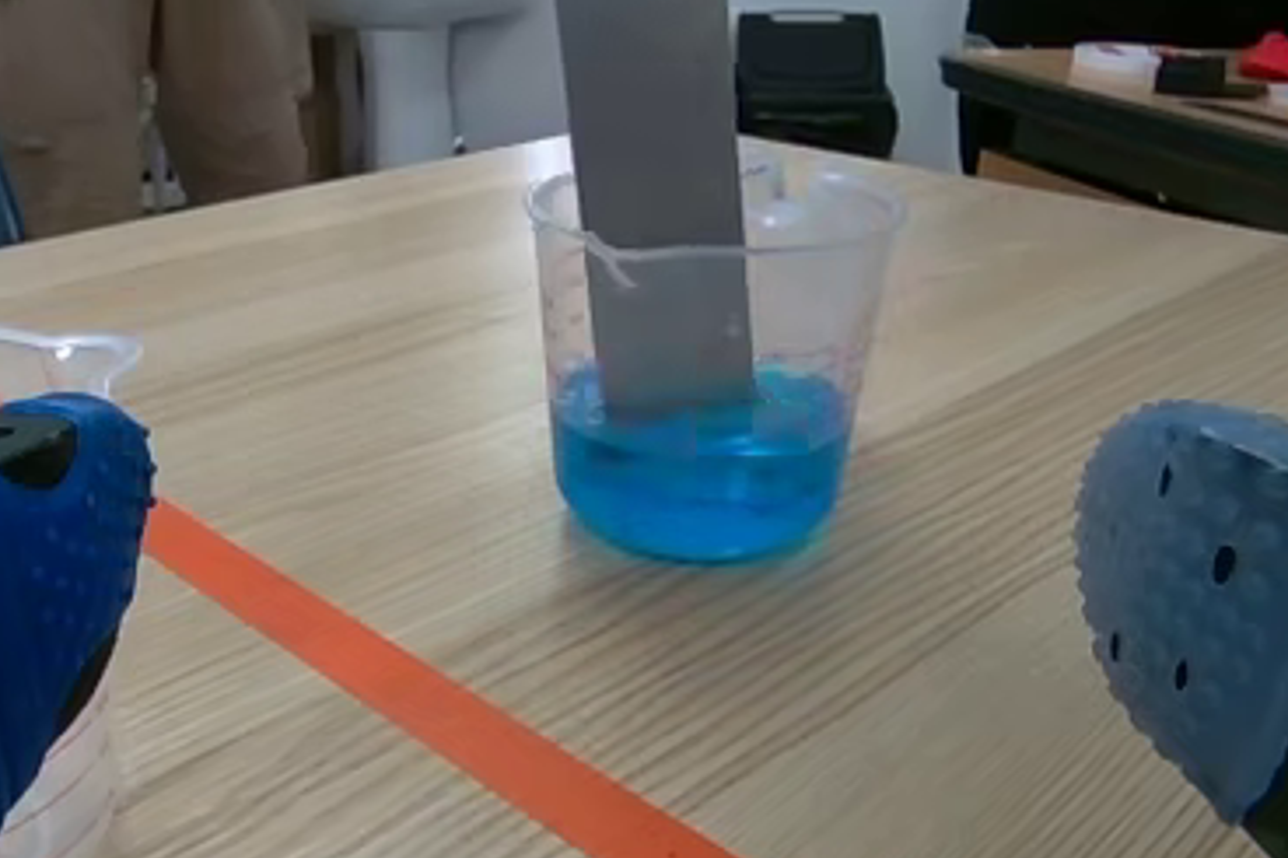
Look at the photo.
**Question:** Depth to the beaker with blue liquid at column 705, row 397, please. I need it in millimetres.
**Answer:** 322

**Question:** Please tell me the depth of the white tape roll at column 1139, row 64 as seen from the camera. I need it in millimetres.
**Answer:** 914

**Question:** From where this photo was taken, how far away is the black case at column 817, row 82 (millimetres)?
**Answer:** 2172

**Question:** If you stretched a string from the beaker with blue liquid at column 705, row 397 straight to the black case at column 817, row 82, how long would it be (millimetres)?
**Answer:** 2005

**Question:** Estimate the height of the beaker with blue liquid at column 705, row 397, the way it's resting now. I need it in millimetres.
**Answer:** 84

